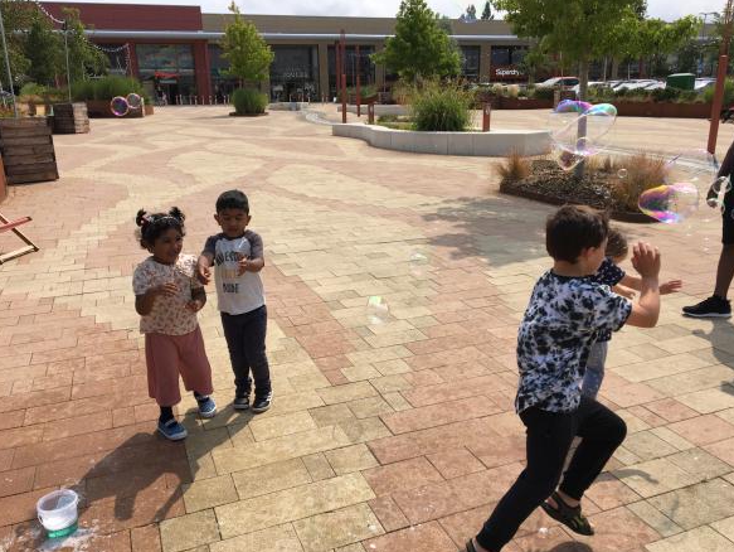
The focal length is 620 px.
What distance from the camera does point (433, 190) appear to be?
1183 cm

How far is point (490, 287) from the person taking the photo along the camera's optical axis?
20.5 feet

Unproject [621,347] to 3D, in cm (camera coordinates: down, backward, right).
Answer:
(56, -488, 200)

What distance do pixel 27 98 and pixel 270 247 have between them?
92.9 feet

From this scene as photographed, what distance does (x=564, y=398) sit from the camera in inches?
94.2

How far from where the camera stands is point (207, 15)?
185ft

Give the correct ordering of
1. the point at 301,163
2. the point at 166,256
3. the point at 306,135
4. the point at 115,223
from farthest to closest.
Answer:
the point at 306,135 → the point at 301,163 → the point at 115,223 → the point at 166,256

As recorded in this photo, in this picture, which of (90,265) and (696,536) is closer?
(696,536)

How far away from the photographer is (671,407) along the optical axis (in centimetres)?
396

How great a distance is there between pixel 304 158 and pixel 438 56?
71.9 feet

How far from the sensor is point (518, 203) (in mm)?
10726

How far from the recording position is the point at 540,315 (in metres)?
2.37

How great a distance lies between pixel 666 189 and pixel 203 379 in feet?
12.4

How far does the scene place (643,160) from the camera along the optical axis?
10.1 m

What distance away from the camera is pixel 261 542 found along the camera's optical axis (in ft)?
9.33

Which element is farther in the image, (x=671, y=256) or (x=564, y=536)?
(x=671, y=256)

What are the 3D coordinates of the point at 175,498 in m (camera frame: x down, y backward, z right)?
(1.13, -3.16, -0.97)

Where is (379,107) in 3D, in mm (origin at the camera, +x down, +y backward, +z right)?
(-9787, -36203, 735)

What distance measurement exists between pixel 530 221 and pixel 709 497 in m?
6.54

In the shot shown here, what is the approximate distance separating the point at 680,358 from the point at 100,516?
13.3 feet

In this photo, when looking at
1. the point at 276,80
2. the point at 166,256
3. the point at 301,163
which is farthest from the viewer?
the point at 276,80

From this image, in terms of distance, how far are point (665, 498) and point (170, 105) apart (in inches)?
2265

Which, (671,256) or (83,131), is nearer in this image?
(671,256)
